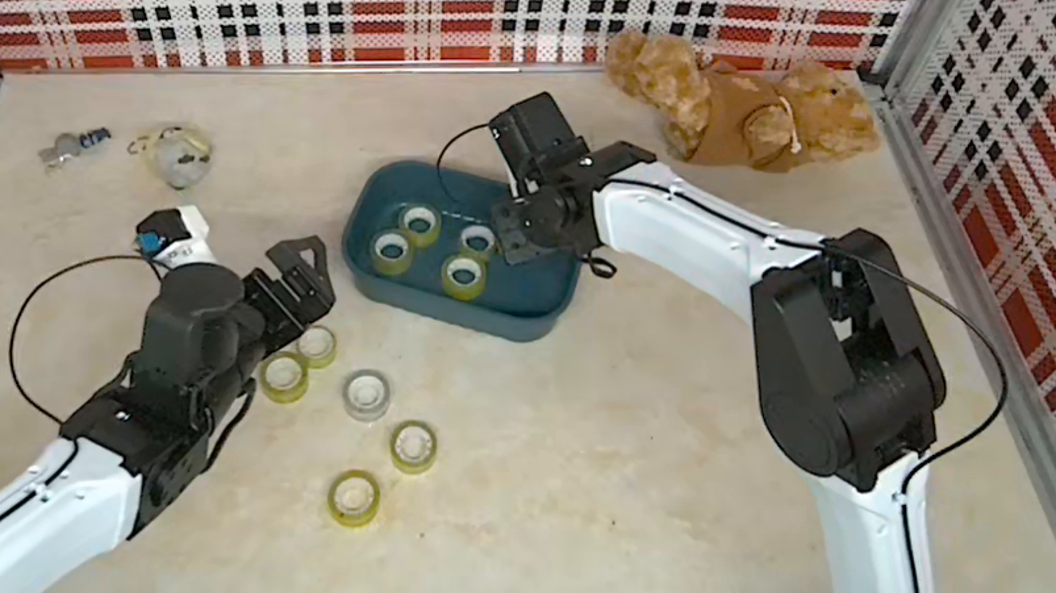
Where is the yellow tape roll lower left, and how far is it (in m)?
(353, 500), 0.890 m
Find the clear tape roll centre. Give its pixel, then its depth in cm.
(366, 393), 95.3 cm
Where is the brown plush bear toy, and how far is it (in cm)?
(708, 116), 107.9 cm
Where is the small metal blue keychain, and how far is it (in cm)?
(67, 147), 114.5 cm
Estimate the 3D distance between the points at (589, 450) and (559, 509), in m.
0.065
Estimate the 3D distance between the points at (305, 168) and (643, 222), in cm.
54.0
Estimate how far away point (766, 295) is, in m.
0.565
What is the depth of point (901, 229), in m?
1.097
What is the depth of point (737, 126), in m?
1.064
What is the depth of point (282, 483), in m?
0.900
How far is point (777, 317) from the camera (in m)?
0.557
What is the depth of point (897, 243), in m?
0.579
